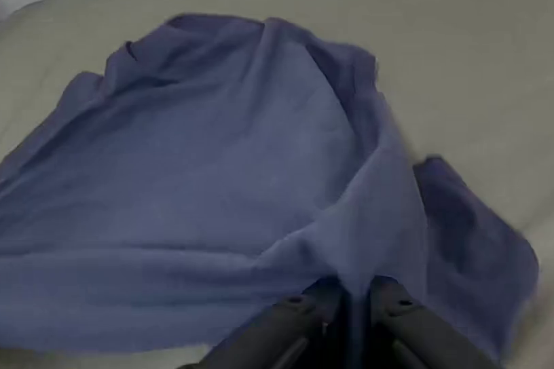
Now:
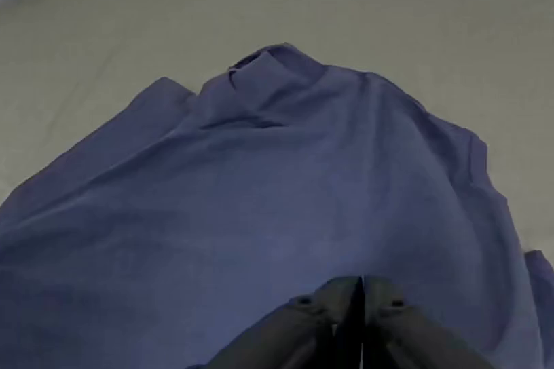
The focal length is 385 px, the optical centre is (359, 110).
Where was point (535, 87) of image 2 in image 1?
[449, 5]
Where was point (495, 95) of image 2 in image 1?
[404, 21]
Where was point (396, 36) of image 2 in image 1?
out of view
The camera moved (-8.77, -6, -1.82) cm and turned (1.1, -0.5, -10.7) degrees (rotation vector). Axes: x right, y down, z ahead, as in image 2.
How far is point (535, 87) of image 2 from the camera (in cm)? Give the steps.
Match in image 1: (449, 5)
Lens distortion: too large to triangulate
Depth ≈ 43.2 cm
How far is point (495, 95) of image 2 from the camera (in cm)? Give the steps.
Match in image 1: (404, 21)
Lens distortion: too large to triangulate
Depth ≈ 42.0 cm
